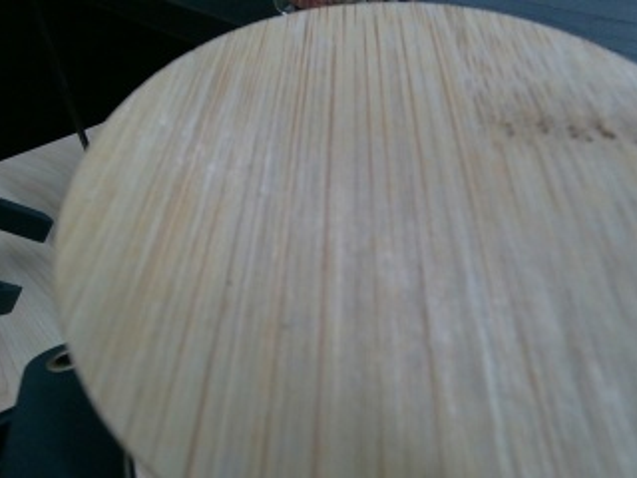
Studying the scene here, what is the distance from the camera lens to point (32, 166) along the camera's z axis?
0.491 metres

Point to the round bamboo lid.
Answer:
(415,247)

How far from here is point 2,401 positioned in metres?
0.282

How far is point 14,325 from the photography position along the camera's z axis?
1.071 ft

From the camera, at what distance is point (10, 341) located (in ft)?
1.039

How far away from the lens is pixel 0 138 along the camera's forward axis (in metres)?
1.019
